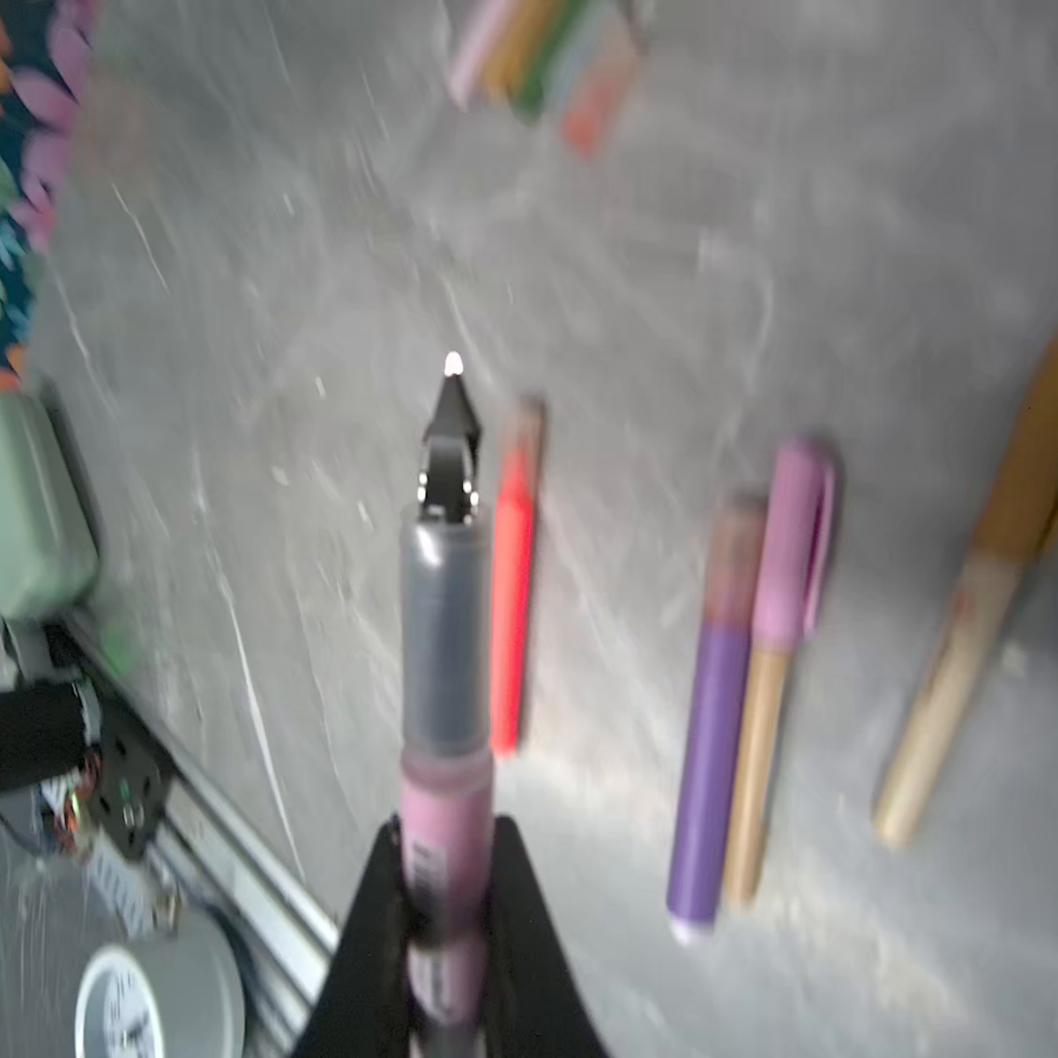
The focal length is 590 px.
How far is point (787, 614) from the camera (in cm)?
18.1
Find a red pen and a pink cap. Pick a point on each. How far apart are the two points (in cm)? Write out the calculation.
Red pen: at (517, 501), depth: about 23.5 cm
Pink cap: at (805, 475), depth: about 18.1 cm
Offset across the image: about 8.0 cm
Depth offset = 23.5 - 18.1 = 5.4 cm
Straight-line distance = sqrt(offset across the image^2 + depth offset^2) = sqrt(8.0^2 + 5.4^2) = 9.7 cm
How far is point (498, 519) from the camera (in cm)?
23.7
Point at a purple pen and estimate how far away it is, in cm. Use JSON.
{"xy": [734, 545], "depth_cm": 19.1}
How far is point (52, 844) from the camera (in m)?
0.431
